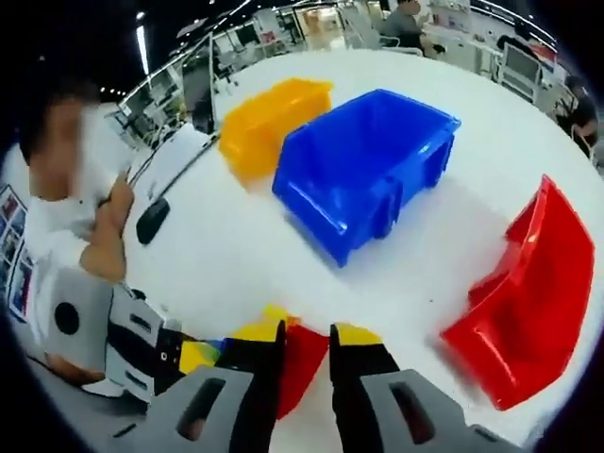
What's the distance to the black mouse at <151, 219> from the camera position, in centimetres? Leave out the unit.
29.1
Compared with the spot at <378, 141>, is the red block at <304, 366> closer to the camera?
yes
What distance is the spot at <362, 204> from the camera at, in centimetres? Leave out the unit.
12.6
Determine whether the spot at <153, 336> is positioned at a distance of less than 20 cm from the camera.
yes
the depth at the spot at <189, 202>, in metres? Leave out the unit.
0.309
